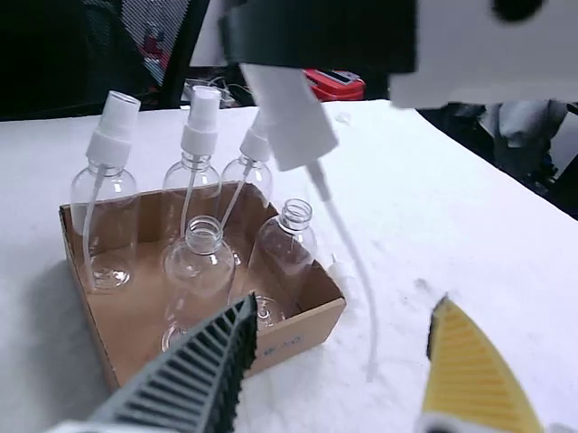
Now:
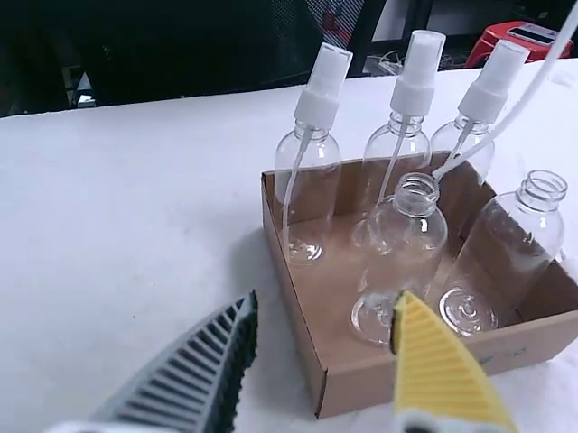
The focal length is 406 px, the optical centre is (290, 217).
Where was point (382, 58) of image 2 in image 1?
[210, 82]
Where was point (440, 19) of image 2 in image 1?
hidden
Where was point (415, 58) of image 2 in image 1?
[198, 107]
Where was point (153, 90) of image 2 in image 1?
out of view
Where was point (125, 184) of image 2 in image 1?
out of view
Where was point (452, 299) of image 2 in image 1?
hidden
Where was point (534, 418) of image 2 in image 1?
[310, 393]
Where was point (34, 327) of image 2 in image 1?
out of view
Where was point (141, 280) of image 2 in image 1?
out of view
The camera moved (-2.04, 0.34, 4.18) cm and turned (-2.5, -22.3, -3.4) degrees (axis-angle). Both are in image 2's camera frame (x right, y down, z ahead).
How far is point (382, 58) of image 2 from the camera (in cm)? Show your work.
In image 1: (210, 82)
Lens distortion: small
Without the rotation = (210, 82) rotated by (2.5, 22.3, 3.4) degrees = (379, 61)
Parallax in x = 379 - 382 = -3 px, too small to triangulate
Estimated depth ~ 232.1 cm
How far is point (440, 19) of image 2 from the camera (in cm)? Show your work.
In image 1: hidden, so can't triangulate
Estimated depth ~ 239.0 cm
